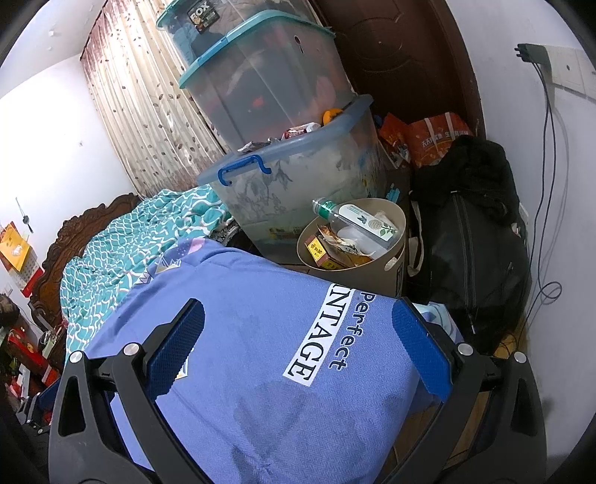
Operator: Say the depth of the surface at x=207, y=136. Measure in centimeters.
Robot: 130 centimeters
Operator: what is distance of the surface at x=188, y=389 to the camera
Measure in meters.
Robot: 0.24 meters
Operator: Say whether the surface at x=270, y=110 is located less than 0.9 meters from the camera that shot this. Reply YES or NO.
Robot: YES
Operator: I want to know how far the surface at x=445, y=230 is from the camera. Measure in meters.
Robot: 0.57 meters
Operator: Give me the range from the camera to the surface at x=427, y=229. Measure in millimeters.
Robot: 625 millimeters
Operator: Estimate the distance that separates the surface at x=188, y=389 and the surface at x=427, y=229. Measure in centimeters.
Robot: 71 centimeters
